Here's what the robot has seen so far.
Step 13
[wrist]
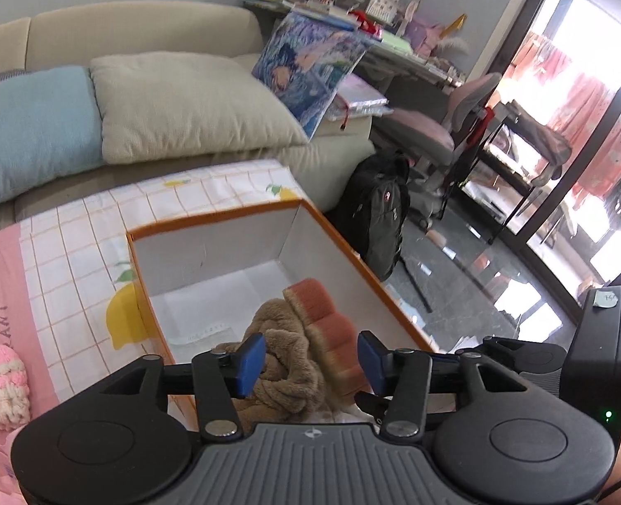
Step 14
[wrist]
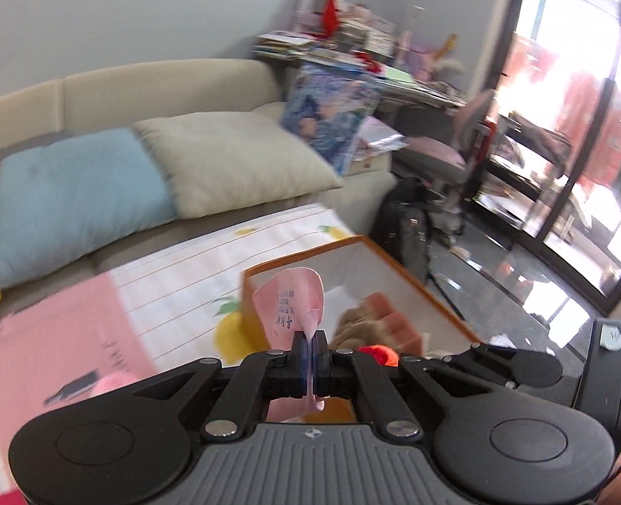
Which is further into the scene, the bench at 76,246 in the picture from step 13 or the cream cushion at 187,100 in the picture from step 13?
cream cushion
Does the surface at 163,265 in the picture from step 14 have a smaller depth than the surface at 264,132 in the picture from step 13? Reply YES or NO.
YES
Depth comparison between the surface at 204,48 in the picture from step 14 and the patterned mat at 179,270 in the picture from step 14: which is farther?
surface at 204,48 in the picture from step 14
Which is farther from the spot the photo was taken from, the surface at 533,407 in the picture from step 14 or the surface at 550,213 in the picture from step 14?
surface at 550,213 in the picture from step 14
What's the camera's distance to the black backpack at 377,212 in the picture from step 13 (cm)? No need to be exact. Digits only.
89
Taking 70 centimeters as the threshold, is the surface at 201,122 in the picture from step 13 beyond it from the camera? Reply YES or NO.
NO
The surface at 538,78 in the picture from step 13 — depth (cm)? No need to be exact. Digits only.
160
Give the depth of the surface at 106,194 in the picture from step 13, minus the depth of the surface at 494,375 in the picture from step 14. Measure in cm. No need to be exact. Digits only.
23
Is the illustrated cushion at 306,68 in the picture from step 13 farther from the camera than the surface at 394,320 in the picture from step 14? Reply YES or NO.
YES
